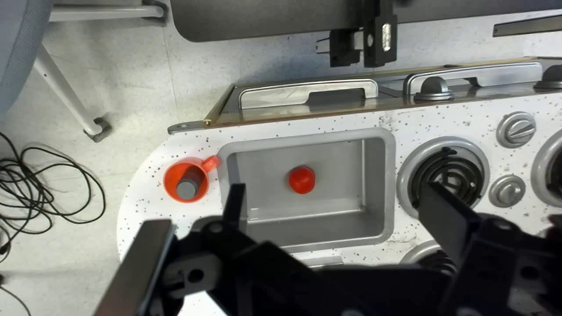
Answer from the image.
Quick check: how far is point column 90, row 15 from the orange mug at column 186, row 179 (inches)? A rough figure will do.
~25 in
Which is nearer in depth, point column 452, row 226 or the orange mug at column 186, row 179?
Point column 452, row 226
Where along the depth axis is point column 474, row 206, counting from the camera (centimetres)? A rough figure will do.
~47 cm
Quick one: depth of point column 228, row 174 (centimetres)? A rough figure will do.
~46 cm
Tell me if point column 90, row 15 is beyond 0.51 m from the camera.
Yes
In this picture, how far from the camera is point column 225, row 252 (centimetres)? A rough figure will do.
~10 cm
